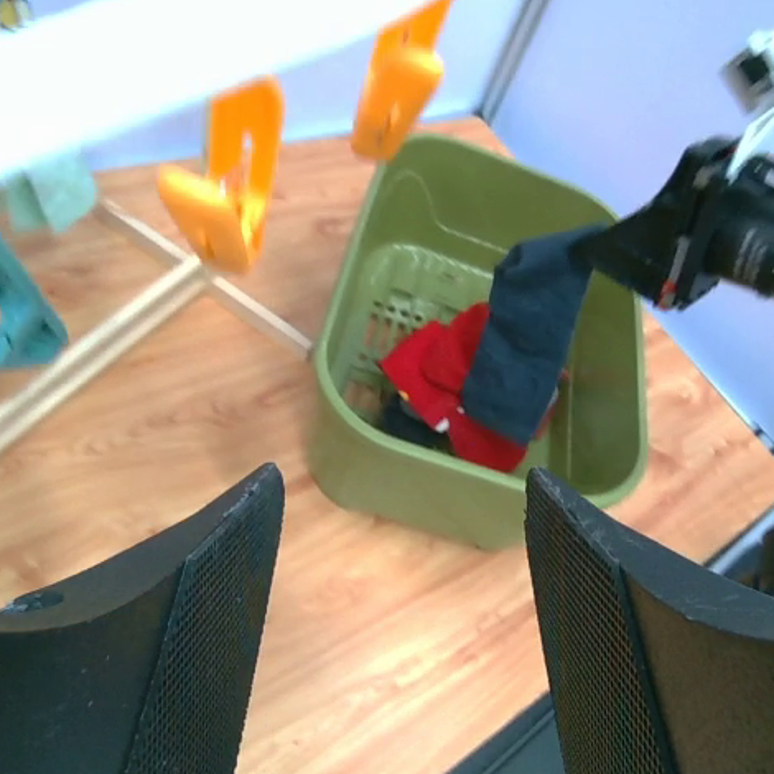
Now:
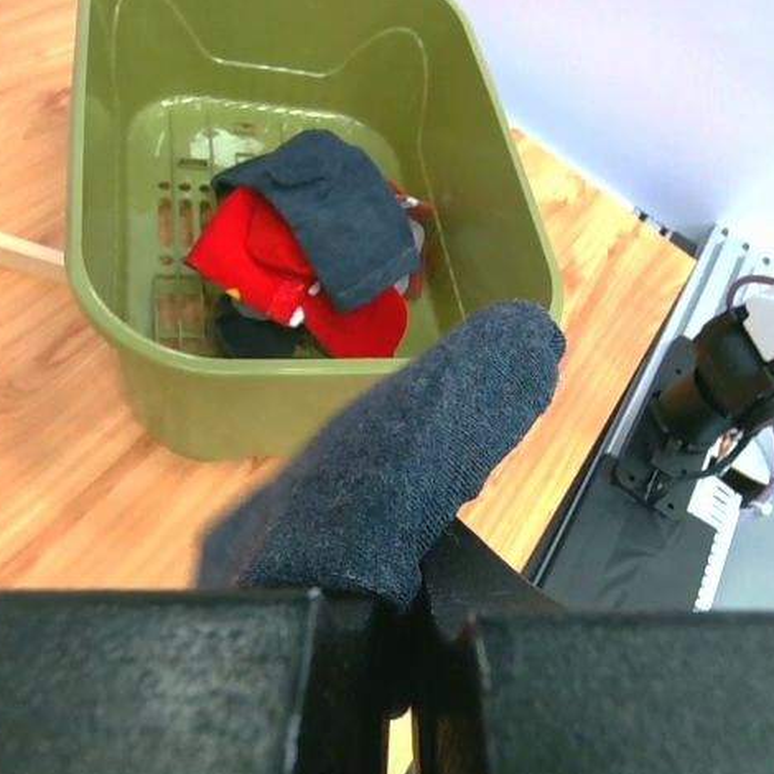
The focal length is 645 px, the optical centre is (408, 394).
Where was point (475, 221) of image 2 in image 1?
[597, 395]
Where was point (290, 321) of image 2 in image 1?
[437, 426]
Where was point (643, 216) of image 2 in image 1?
[758, 431]
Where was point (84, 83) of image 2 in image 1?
[359, 237]
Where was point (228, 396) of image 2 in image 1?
[382, 462]
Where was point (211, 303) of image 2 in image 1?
[385, 397]
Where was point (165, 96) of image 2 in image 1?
[398, 242]
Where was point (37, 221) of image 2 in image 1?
[285, 304]
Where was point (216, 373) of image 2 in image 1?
[381, 443]
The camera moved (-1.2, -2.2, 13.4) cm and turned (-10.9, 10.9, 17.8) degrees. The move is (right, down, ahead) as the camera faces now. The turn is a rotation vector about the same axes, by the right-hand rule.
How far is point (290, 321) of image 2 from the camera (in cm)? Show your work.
Match in image 1: (437, 426)
Lens distortion: small
With the camera's turn undone = (437, 426) rotated by (10.9, -10.9, -17.8) degrees = (304, 313)
Disparity in x = 304 - 290 = 14 px
Pixels from centre = 304 - 408 = -104 px
Depth = (focal length * move right - pixels from centre * move ahead) / disparity = (645 * (-1.2) - (-104) * 13.4) / 14 = (-774 - (-1393.6)) / 14 = 619.6 / 14 = 44.3 cm
